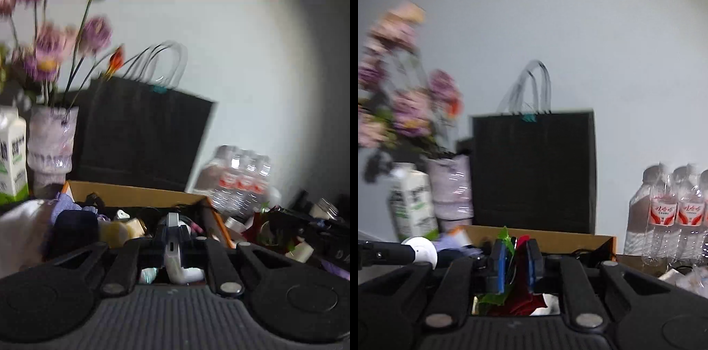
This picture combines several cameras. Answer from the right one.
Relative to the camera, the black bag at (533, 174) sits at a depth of 478 mm.
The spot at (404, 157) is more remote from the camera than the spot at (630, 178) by 228 mm.
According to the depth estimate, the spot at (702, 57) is 385 mm from the camera.
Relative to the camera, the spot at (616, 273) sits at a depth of 81 mm.
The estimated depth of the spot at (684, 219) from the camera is 442 mm.
